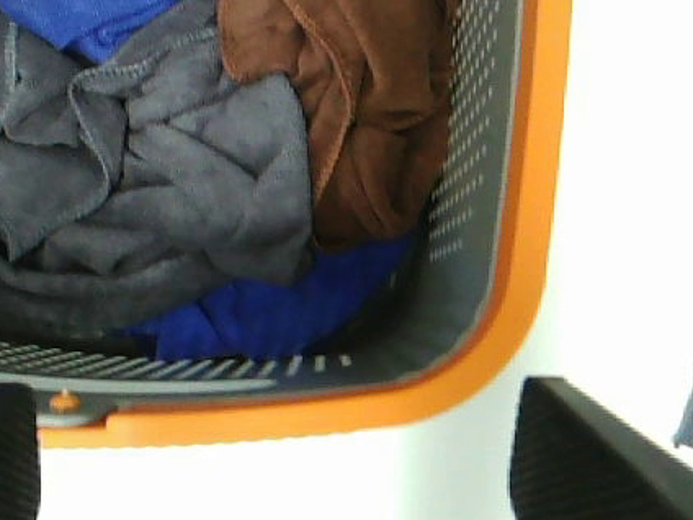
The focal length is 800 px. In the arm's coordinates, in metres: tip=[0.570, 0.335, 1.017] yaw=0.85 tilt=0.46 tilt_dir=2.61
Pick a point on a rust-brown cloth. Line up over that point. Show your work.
Rust-brown cloth: at (347, 7)
Going straight down, the gripper lands at: (307, 344)
Offset right in the image ≈ 0.015 m
Offset up in the image ≈ 0.141 m
Image right, in the arm's axes = (cos(yaw), sin(yaw)) = (cos(0.85), sin(0.85)) = (0.660, 0.751)
Image up, in the arm's axes = (-sin(yaw), cos(yaw)) = (-0.751, 0.660)
Move = offset right × image right + offset up × image up = 0.015 × (0.660, 0.751) + 0.141 × (-0.751, 0.660) = (-0.096, 0.104) m
Target = tip + move = (0.570, 0.335) + (-0.096, 0.104) = (0.474, 0.439) m
Distance to move = √((-0.096)² + 0.104²) = 0.142 m
Already lined up (within 0.02 m)? 0.142 ≥ 0.02, so no
